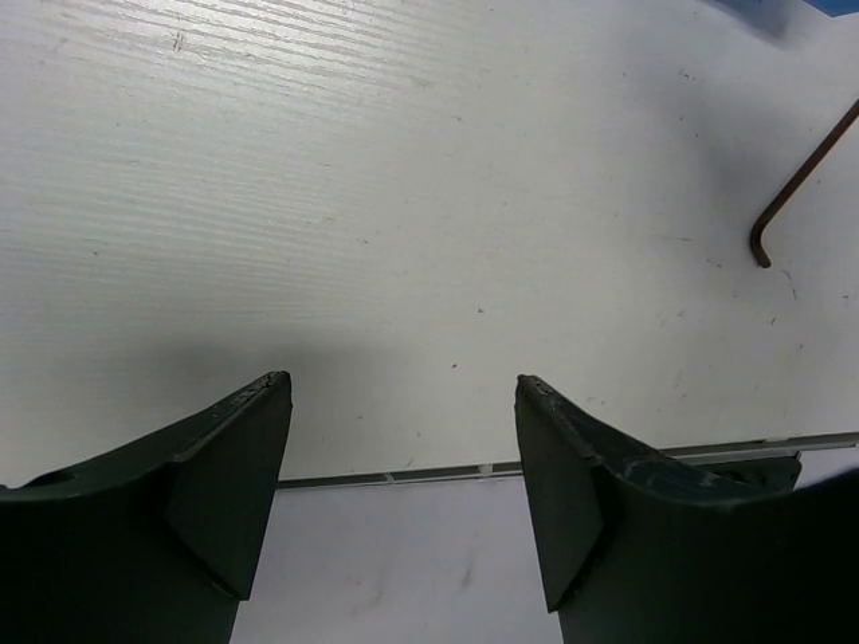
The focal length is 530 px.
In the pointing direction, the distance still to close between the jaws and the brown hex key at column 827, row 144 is 24.2 centimetres.
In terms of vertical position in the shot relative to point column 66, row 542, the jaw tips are further up.
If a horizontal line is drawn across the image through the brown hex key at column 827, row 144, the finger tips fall below it.
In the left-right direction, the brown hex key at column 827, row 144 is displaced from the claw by 28.2 centimetres right.
